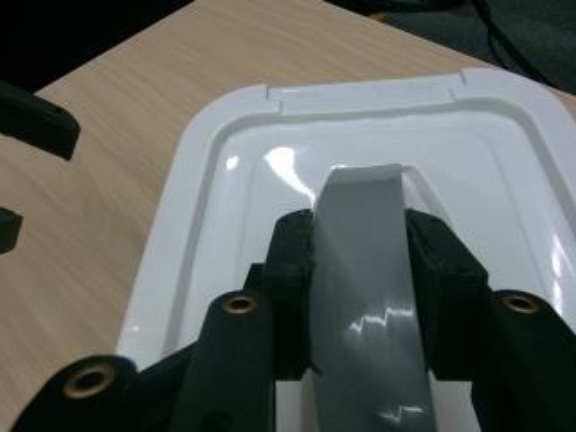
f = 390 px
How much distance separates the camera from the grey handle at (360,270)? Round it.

about 0.09 m

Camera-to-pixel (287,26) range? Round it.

about 0.46 m

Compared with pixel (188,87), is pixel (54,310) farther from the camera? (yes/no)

no

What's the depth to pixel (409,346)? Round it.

about 0.08 m

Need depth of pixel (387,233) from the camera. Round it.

about 0.09 m

